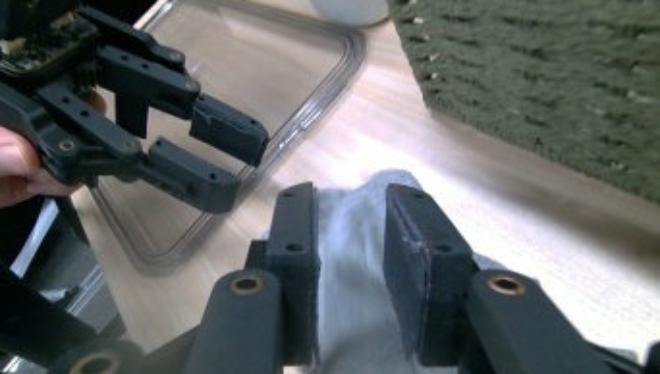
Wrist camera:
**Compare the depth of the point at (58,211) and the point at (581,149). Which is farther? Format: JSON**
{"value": "point at (58,211)"}

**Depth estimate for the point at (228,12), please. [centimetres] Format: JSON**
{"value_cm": 37.7}

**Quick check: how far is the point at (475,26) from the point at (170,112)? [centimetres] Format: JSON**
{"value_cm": 14.9}

